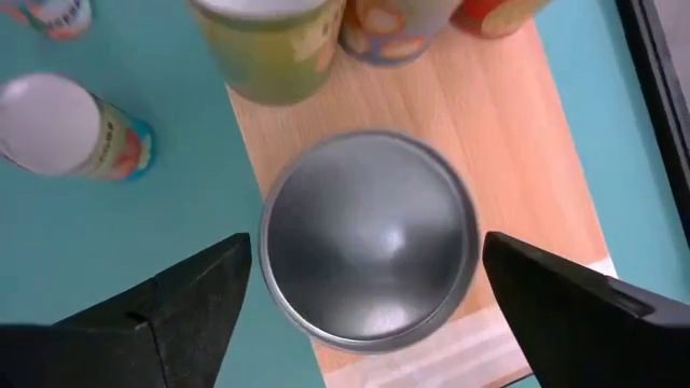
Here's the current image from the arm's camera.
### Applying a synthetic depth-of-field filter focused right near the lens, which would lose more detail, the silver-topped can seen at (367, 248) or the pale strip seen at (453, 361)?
the pale strip

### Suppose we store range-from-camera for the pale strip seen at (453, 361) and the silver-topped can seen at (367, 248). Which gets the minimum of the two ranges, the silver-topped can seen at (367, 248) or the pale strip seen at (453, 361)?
the silver-topped can

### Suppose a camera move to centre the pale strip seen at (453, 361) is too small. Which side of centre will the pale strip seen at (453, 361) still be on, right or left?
right

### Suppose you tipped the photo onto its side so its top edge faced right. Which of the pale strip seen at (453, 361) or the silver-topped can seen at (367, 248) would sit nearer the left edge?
the pale strip

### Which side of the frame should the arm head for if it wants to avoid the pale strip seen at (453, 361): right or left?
left

